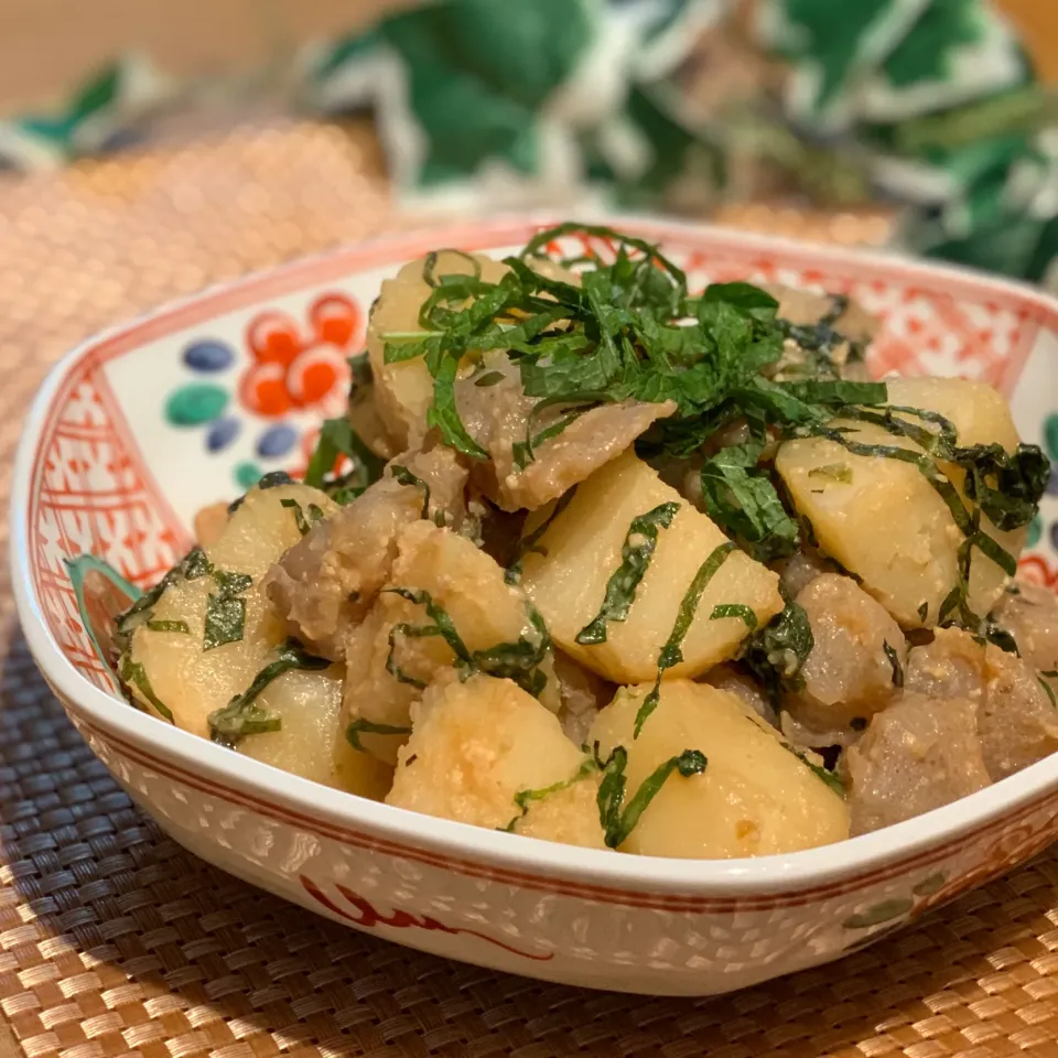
1. What's the minimum gripper opening that fits around the potato piece seen at (659, 587)? (in inches) Round it.
1 inch
2. Does the dark konjac slice seen at (553, 454) measure less than 0.4 inches from side to side? Return a boolean.
false
3. The potato piece seen at (659, 587) and the dark konjac slice seen at (553, 454): distance? (in inches) Round it.
1 inch
